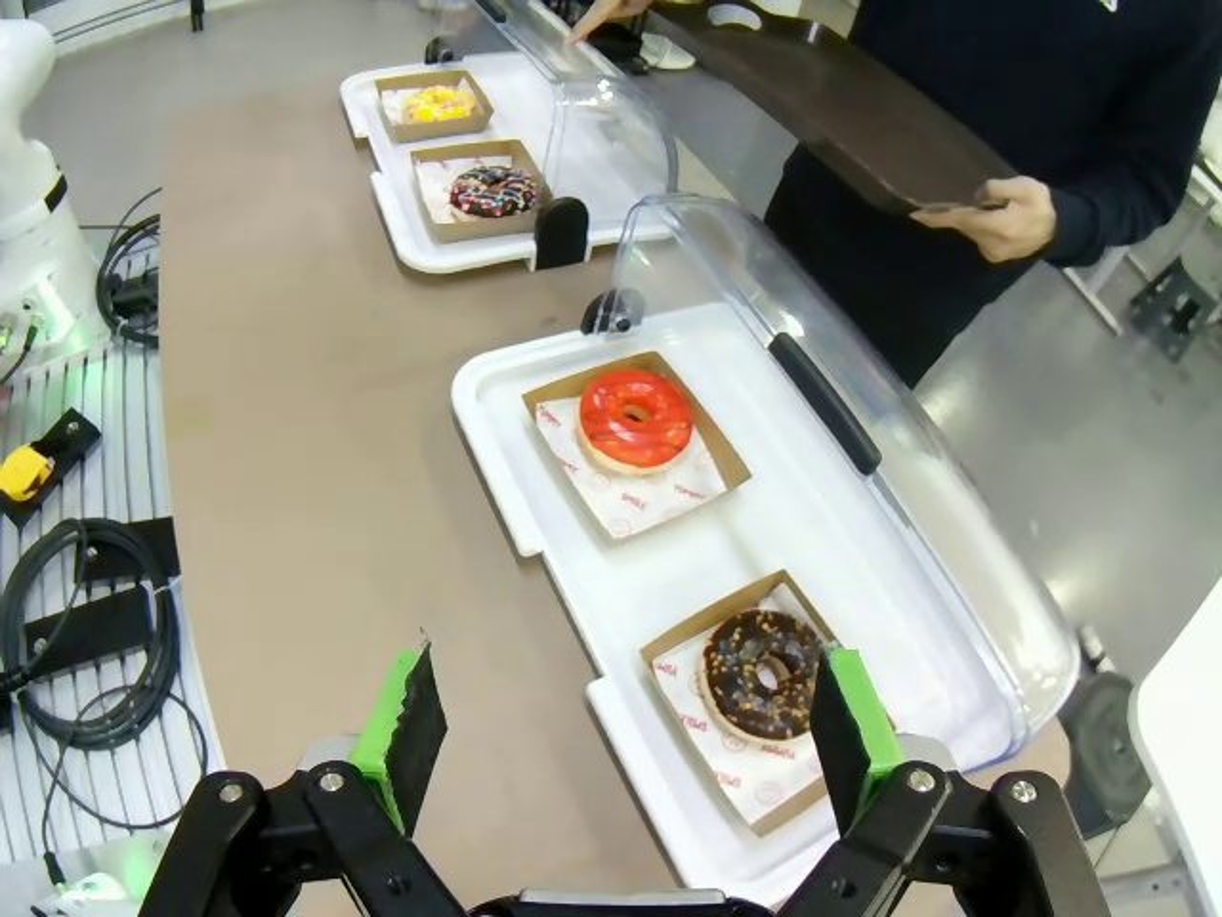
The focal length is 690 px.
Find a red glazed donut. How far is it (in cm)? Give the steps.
Location: (634, 430)
Edge pixels: (581, 423), (692, 423)
Apparent span = 692 - 581 = 111 px
Physical span ≈ 8.6 cm
Depth = focal length × physical span / apparent span = 690 × 8.6 / 111 = 53.5 cm
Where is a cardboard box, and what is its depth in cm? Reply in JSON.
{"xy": [440, 77], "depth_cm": 81.0}
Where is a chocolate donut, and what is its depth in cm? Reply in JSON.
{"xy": [753, 640], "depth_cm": 44.5}
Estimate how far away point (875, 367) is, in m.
0.394
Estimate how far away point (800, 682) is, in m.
0.433
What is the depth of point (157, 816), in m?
0.448
